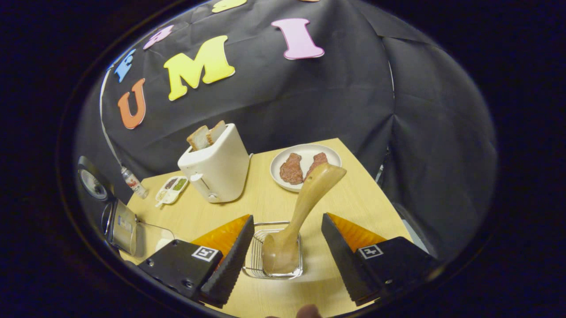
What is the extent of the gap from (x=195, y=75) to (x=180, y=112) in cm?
21.5

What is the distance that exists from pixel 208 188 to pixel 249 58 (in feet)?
1.904

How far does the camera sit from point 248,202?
344mm

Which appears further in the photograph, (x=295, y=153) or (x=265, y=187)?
(x=295, y=153)

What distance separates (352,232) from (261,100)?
1.938 ft

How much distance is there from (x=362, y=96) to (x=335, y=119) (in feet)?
0.651

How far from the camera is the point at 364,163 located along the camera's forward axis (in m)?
0.768

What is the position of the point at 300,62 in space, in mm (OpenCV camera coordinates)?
(68, -472, 451)

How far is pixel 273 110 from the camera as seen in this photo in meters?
0.570

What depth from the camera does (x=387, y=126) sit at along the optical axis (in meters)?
0.622

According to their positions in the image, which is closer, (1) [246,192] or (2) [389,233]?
(2) [389,233]

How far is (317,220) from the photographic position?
0.851 feet

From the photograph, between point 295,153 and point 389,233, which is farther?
point 295,153

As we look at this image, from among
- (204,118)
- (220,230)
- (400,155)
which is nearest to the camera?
(220,230)

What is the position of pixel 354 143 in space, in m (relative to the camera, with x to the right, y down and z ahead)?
(0.373, -0.113, 0.684)

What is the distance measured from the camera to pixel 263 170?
1.467ft

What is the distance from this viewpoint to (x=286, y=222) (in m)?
0.272

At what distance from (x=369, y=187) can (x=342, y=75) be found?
0.548 m

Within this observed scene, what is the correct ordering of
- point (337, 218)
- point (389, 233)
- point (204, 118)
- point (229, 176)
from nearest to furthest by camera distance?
1. point (337, 218)
2. point (389, 233)
3. point (229, 176)
4. point (204, 118)

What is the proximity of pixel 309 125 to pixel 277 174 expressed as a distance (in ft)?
1.124

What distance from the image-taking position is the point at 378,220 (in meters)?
0.217

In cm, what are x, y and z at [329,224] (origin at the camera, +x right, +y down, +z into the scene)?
(4.5, 6.9, 12.2)

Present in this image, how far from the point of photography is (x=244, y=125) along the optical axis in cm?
59.4
